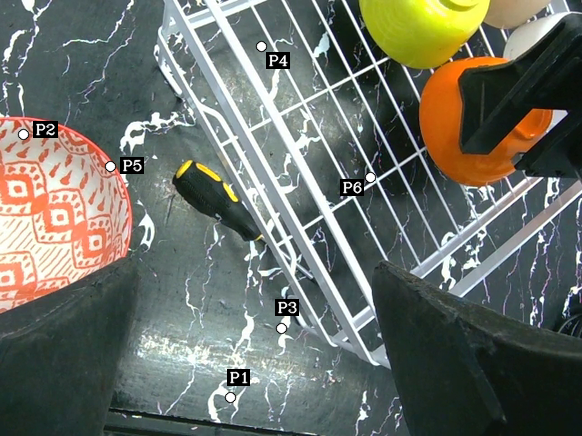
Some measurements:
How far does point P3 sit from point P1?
7.0 centimetres

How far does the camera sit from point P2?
21.2 centimetres

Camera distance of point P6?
38.3 centimetres

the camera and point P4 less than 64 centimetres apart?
yes

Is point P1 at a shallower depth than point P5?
no

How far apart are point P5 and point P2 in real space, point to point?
5.3 centimetres

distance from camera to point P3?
33.8 centimetres

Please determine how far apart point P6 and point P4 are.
15.6 centimetres

